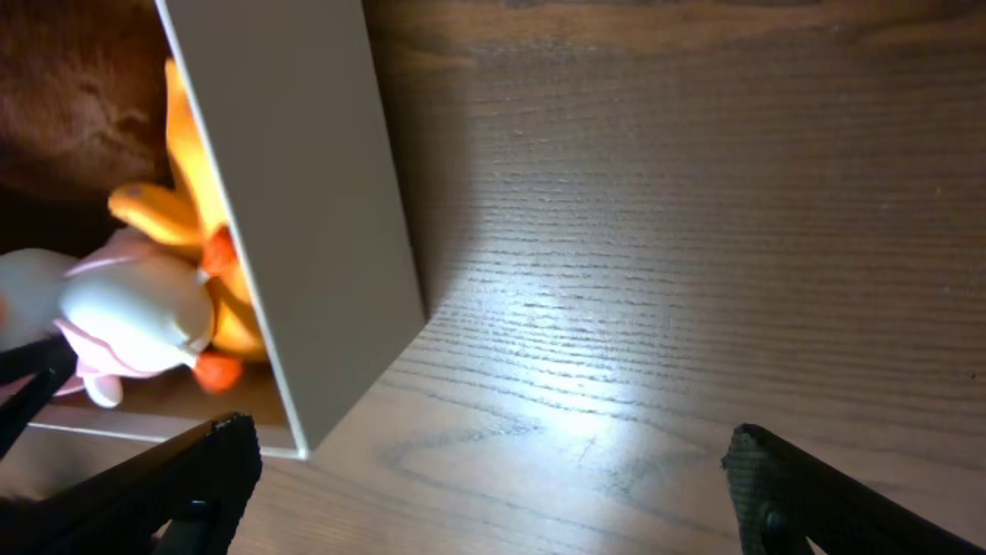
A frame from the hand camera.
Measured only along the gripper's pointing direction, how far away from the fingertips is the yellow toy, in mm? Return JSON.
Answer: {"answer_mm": 115}
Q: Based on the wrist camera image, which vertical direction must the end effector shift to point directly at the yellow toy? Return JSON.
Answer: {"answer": "up"}
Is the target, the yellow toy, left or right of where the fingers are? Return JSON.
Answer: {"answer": "left"}
